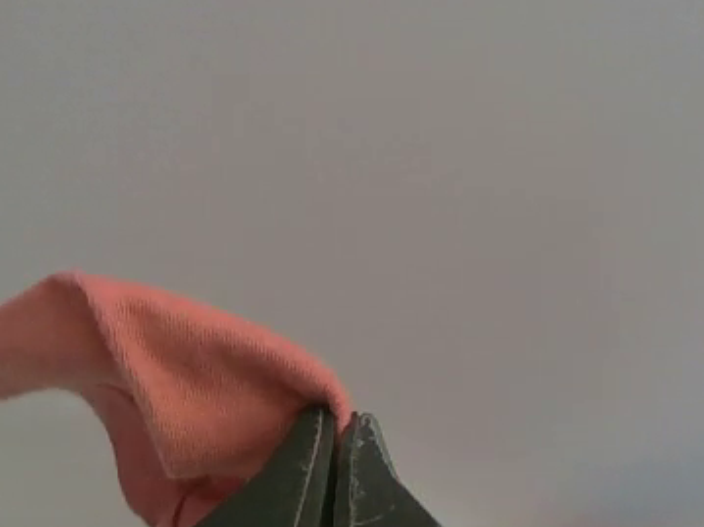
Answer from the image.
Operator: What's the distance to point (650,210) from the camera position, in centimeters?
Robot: 40.7 cm
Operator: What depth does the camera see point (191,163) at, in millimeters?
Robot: 298 mm
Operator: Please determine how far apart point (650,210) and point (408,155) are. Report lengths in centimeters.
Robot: 15.9 cm
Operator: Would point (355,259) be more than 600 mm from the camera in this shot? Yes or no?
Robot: no
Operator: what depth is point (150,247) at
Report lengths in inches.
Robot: 12.7 in
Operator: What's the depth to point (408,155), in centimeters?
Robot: 32.7 cm
